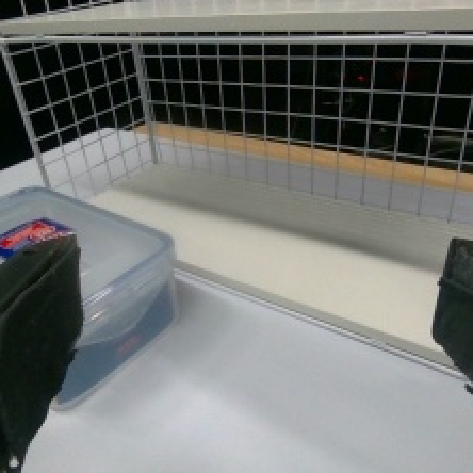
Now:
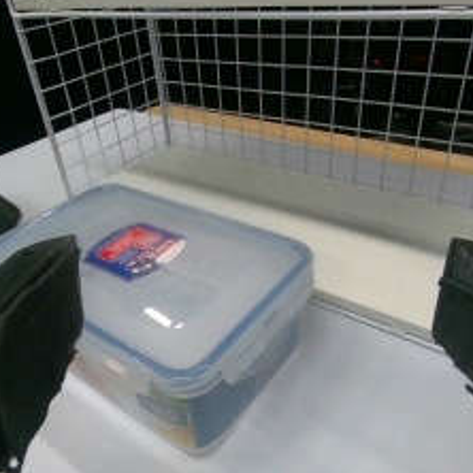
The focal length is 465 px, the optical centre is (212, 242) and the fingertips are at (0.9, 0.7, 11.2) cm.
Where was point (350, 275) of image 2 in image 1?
[331, 289]
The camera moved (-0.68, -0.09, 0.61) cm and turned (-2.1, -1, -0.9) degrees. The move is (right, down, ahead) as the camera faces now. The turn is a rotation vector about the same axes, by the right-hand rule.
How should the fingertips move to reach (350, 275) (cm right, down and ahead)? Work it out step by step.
Same point in image 1: (331, 289)
Lens distortion: small, but the parallax is too slight for a reliable depth
Depth by eye: about 33.0 cm
Right of the camera = (x - centre x) * depth / focal length = (350 - 212) * 33.0 / 465 = 9.8 cm
Down from the camera = (y - centre y) * depth / focal length = (275 - 242) * 33.0 / 465 = 2.3 cm
From the fingertips = (right, down, depth) - fingertips = (9.8, 2.3, 33.0) - (0.9, 0.7, 11.2) = (8.9, 1.6, 21.8) cm
Would the fingertips close on that exact spot? no
